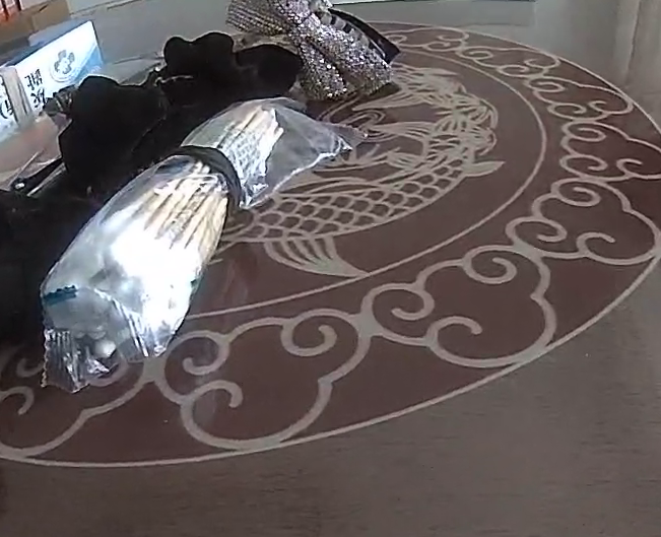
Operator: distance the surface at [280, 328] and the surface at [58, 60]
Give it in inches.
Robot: ~10.3 inches
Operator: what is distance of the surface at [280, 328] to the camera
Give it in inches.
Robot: ~7.1 inches
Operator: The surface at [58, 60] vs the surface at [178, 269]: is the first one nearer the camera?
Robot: no
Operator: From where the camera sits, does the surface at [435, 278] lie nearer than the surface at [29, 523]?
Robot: no
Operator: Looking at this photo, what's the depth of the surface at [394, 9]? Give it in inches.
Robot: ~16.8 inches
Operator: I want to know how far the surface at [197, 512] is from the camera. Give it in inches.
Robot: ~5.4 inches
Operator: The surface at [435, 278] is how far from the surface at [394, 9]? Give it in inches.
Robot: ~12.1 inches
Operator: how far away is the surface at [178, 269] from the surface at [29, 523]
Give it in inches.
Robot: ~3.0 inches
